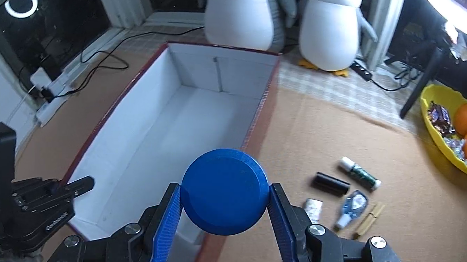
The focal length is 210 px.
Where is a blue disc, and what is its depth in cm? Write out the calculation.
Pixel: (226, 187)
Opposite edges: (181, 191), (268, 191)
Size in pixels = 268 - 181 = 87 px
True size ~ 4.7 cm
Depth = focal length * true size / size in pixels = 210 * 4.7 / 87 = 11.3 cm
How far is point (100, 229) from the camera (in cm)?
24.9
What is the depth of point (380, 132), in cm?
29.8
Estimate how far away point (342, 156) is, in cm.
28.6
